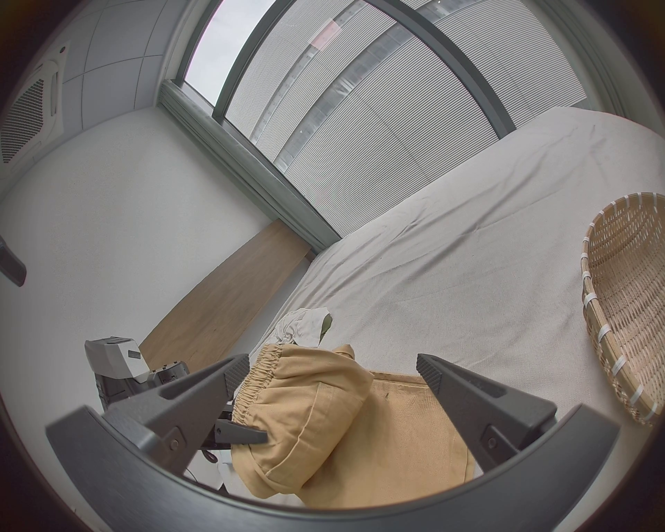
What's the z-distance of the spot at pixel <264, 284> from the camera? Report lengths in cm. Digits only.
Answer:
116.6
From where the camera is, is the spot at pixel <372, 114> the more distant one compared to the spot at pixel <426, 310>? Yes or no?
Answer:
yes
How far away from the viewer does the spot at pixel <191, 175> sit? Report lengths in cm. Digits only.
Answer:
113.4
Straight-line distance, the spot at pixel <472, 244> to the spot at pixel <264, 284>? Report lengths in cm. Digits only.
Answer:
114.4
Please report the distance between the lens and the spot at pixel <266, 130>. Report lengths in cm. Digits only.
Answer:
116.7
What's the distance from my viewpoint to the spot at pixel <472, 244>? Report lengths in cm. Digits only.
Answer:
34.0
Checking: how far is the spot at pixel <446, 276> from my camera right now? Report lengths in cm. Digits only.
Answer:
34.3
